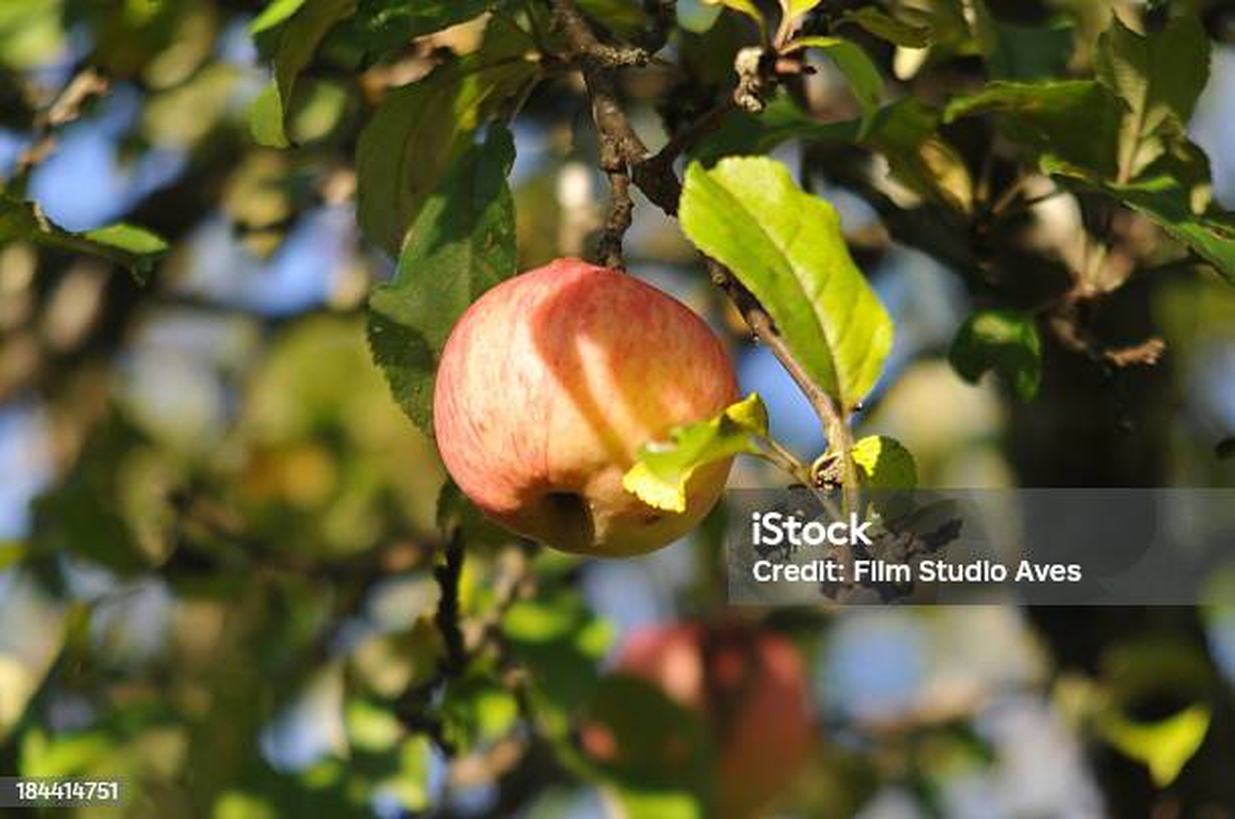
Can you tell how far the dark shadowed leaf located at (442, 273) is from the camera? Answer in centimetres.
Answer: 68.9 centimeters
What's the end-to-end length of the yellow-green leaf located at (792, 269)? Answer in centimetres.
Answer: 6.2 centimeters
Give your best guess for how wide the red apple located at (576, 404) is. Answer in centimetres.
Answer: 7.0 centimeters
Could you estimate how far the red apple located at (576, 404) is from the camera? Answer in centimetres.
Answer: 62.1 centimeters
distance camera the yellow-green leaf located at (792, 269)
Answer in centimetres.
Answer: 59.3 centimeters
